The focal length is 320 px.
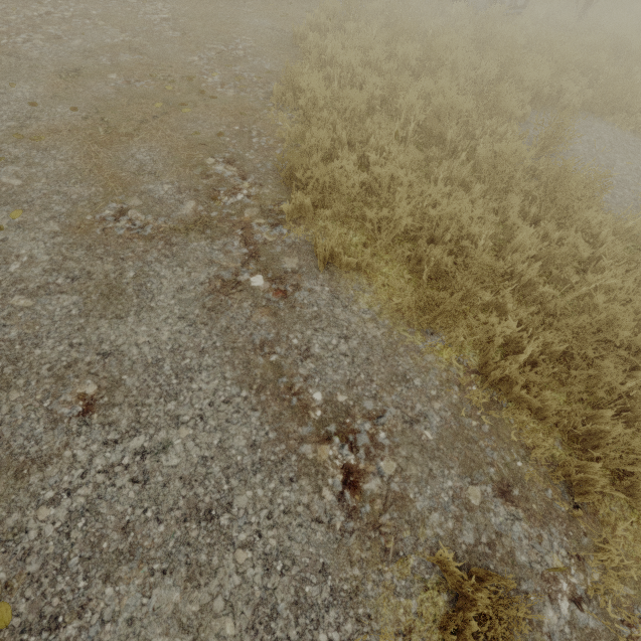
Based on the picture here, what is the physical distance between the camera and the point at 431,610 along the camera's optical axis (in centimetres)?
223

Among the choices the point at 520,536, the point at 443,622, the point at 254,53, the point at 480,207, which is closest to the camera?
the point at 443,622

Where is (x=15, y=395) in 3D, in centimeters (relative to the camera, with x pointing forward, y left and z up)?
(263, 249, -62)

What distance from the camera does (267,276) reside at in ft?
11.7

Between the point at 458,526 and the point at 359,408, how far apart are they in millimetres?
1161

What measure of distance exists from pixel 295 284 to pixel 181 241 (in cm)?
142

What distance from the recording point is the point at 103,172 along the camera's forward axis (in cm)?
415

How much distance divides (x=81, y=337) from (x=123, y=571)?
6.33 ft

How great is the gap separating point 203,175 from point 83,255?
1.82 m

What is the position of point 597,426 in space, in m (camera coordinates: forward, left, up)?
(2.80, -2.41, -0.92)

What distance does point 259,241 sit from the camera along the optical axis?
384 centimetres

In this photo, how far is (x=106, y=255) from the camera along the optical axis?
3475 mm

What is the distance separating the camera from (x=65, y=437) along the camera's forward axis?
2.52m

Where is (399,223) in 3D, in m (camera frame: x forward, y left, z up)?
(3.62, -0.89, 1.09)

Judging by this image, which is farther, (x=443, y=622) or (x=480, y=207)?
(x=480, y=207)

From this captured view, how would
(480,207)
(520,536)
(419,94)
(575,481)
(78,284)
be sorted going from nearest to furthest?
(520,536)
(575,481)
(78,284)
(480,207)
(419,94)

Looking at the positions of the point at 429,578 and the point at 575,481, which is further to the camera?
the point at 575,481

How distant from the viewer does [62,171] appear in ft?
13.3

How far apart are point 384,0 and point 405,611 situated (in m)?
11.4

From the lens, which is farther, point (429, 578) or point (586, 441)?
point (586, 441)

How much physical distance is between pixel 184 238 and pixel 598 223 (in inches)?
213

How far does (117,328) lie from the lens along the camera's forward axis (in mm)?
3046

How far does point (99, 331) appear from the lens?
301 centimetres
